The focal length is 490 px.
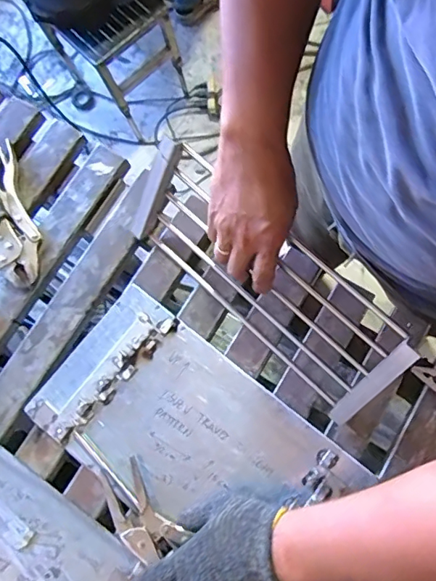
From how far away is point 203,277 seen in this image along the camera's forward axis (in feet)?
2.099

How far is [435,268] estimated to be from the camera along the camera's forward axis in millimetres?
399

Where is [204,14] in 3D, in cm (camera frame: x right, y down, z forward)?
(-4.3, -94.4, 167.7)

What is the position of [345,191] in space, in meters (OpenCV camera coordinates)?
(0.112, -0.086, 0.419)

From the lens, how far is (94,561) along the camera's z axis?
570mm

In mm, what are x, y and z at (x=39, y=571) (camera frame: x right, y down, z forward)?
(-198, 315, 578)

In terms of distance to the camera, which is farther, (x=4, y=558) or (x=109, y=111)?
(x=109, y=111)

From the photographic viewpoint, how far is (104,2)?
4.004 feet

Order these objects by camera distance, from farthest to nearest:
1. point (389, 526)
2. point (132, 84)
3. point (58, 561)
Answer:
point (132, 84)
point (58, 561)
point (389, 526)

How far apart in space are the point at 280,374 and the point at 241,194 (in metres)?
0.244

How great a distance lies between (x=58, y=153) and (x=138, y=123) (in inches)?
40.72

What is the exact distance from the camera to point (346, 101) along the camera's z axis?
0.381 m

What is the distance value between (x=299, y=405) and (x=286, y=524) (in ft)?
0.510

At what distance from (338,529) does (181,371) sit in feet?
0.870

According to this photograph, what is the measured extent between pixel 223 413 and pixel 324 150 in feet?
1.085

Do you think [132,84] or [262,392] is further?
[132,84]

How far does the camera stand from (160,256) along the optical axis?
65.1 cm

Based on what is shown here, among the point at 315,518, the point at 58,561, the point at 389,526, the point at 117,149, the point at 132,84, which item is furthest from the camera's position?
the point at 117,149

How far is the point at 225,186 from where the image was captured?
0.484m

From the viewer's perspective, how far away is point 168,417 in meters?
0.598

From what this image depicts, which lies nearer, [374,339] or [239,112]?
[239,112]

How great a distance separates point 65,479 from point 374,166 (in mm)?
503

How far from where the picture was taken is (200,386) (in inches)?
23.74
